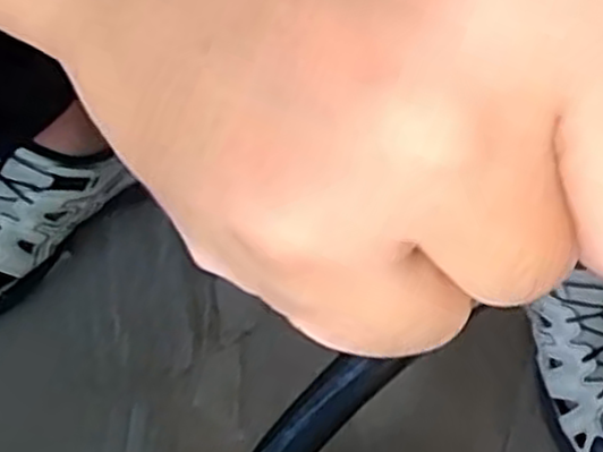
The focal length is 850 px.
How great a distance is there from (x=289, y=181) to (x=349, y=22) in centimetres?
1.8

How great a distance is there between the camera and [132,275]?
0.674 metres

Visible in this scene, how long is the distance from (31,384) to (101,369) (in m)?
0.054

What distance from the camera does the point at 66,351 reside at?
65.5 centimetres

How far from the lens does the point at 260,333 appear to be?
653mm

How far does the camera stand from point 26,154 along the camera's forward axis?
1.879 feet

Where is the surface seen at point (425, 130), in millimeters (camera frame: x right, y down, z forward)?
(13, -10, 87)

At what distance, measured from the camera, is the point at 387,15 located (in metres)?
0.085

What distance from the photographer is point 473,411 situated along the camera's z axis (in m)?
0.604

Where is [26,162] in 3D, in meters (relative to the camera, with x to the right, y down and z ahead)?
(-0.180, -0.041, 0.581)

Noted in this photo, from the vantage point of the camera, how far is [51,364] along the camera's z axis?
652mm

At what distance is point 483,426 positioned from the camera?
60.0 centimetres

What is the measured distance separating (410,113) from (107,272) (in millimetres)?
615

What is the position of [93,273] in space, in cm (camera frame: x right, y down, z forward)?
(-16.1, 3.8, 68.0)

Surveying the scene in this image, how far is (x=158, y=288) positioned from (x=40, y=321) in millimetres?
93

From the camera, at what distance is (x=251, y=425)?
62.5cm
